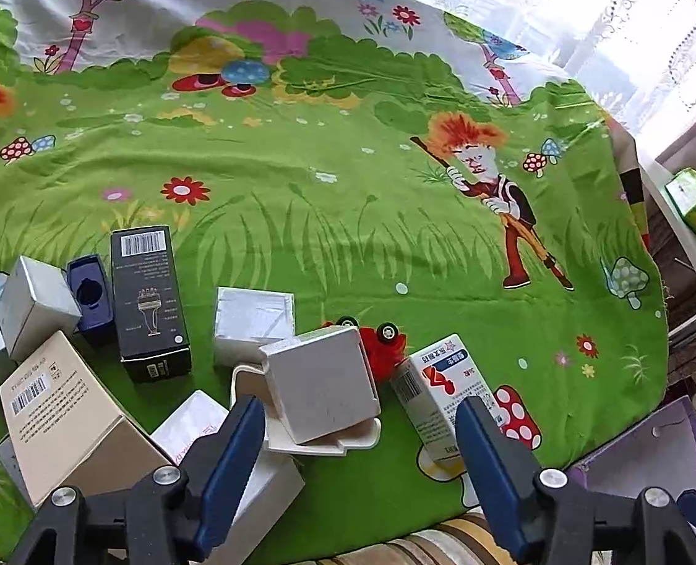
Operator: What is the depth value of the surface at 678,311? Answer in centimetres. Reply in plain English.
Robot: The range from the camera to the surface at 678,311 is 99.3 centimeters.
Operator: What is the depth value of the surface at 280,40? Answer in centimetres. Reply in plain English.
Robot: The range from the camera to the surface at 280,40 is 40.7 centimeters.
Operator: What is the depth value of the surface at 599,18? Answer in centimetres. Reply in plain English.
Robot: The range from the camera to the surface at 599,18 is 46.6 centimeters.
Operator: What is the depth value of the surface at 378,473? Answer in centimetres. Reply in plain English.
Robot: The range from the camera to the surface at 378,473 is 21.2 centimeters.
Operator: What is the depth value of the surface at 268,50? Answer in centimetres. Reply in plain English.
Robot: The range from the camera to the surface at 268,50 is 40.3 centimeters.
